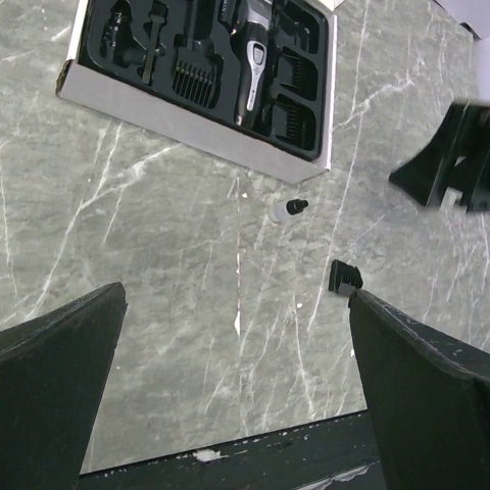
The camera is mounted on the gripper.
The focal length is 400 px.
Q: Which side of the frame should the arm head for if it wants to touch the white cardboard box at 82,86: left or right?
A: left
Q: Cropping away the half of the image with the part of the white cardboard box at 82,86, which half would be kept, left or right?
A: right
